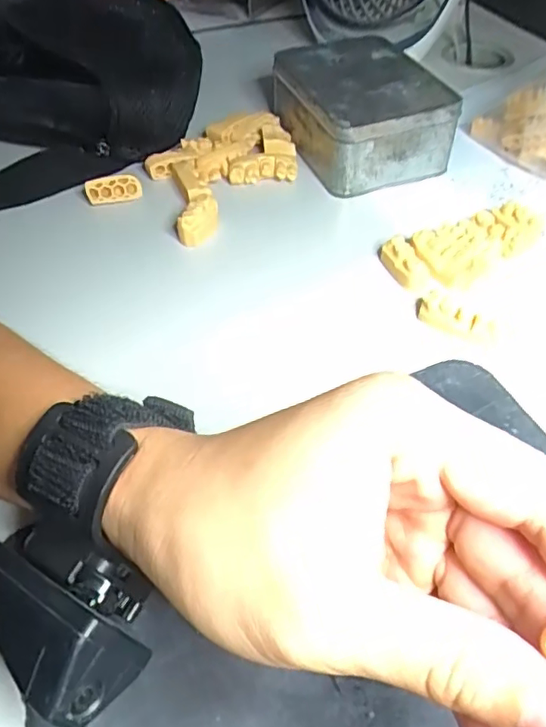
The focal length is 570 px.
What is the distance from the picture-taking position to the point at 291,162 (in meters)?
0.397

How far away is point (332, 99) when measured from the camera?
1.244ft

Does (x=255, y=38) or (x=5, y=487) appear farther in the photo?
(x=255, y=38)

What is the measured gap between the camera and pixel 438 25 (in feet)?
1.557

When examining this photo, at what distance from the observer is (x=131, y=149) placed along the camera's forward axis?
40.0cm

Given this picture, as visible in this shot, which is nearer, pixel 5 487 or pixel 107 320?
pixel 5 487

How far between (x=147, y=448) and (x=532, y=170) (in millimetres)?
358

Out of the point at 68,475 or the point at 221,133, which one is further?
the point at 221,133

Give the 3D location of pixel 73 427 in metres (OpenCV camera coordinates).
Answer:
(-0.061, 0.019, 0.174)

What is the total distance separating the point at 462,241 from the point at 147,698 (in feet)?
0.930

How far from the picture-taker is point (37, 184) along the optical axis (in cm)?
38.8

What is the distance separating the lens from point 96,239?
0.383 metres

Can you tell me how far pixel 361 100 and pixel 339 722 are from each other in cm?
35.0

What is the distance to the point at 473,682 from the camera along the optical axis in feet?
0.384

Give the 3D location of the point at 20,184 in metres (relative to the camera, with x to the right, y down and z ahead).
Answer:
(-0.172, -0.122, 0.390)

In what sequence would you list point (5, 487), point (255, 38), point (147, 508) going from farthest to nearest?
point (255, 38)
point (5, 487)
point (147, 508)

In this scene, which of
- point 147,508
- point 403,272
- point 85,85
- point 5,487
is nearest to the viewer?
point 147,508

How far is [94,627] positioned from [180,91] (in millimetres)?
361

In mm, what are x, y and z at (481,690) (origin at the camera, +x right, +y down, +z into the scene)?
(42, 67, 117)

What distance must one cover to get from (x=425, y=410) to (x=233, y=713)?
0.132 m

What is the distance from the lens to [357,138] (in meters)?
0.358

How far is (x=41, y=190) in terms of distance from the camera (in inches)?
15.24

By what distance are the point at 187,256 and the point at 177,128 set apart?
0.322 ft
